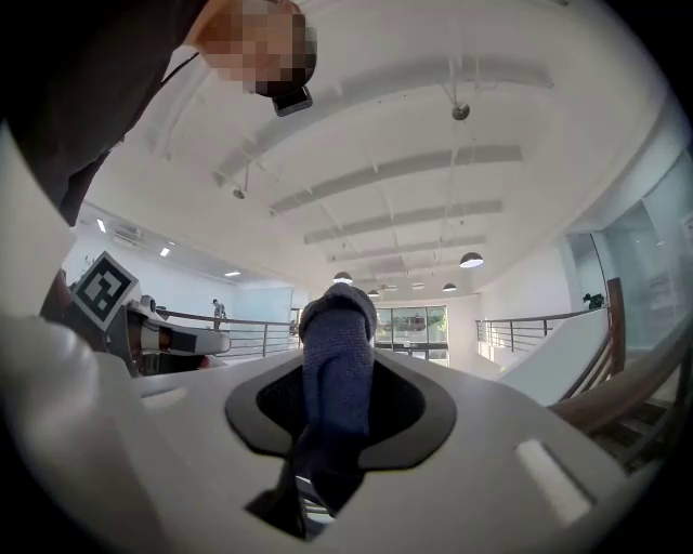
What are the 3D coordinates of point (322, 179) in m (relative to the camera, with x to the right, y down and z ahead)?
(-0.419, -1.746, 2.837)

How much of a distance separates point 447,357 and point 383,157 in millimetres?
7247

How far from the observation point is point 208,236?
2.512 m

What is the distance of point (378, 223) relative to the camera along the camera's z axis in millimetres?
3939

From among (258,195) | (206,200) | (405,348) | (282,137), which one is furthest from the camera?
(405,348)

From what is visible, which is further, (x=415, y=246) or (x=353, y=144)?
(x=415, y=246)

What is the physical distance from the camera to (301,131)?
1656 millimetres

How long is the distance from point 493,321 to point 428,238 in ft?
10.930

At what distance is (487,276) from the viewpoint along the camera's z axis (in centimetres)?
405.3

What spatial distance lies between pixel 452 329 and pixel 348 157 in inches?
268.96

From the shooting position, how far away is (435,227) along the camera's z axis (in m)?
3.838

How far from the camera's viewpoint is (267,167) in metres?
2.492

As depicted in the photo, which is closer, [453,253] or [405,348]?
[453,253]

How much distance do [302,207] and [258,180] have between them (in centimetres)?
114.1

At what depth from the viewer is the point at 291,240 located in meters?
4.511

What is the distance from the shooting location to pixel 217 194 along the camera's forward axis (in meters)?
2.559

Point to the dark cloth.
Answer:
[338,346]

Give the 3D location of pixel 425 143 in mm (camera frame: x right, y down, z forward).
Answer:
(1237, -1962, 1969)
